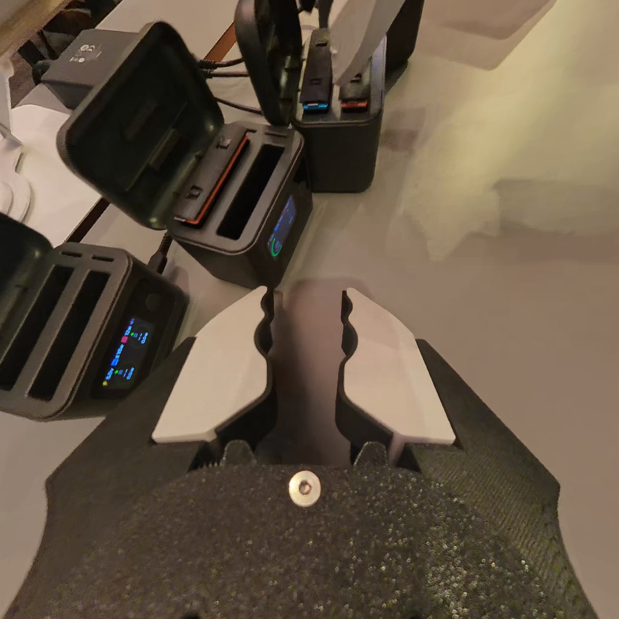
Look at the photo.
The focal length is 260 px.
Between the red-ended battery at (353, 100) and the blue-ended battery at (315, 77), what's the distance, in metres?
0.026 m.
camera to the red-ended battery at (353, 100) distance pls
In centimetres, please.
12.6 cm.
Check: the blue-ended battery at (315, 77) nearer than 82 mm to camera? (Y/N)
N.
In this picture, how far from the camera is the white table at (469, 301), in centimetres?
14.3 cm.
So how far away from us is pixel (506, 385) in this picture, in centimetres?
12.7 cm.
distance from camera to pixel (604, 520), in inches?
4.2 in.
